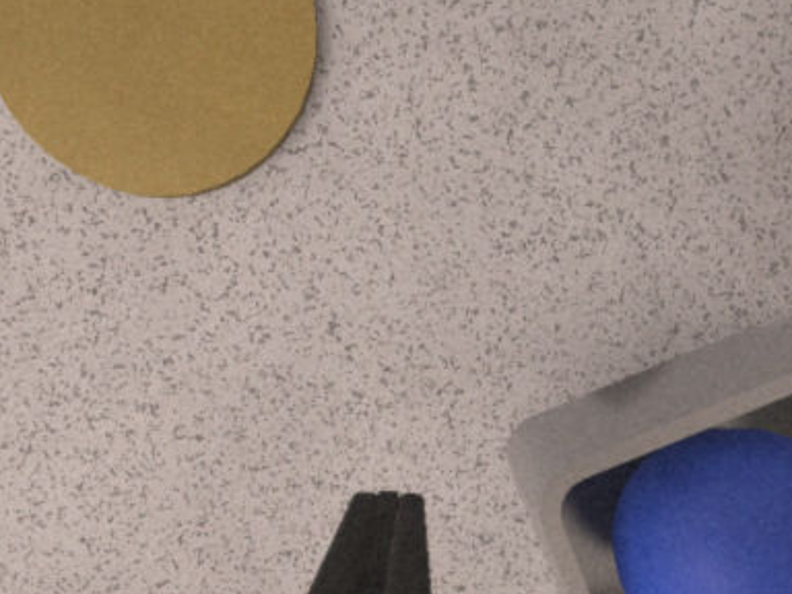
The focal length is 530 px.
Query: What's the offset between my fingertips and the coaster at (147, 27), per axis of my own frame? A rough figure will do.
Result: 8 centimeters left / 9 centimeters up / 10 centimeters forward
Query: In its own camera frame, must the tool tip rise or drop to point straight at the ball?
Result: down
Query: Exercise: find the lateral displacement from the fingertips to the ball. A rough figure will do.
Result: 8 centimeters right
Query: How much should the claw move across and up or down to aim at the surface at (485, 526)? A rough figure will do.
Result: 2 centimeters right / 6 centimeters down
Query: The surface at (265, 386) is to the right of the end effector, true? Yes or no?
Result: no
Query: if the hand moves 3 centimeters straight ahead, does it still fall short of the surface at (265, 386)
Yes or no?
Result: yes
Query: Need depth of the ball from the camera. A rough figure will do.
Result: 12 centimeters
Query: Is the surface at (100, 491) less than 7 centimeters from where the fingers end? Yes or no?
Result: no
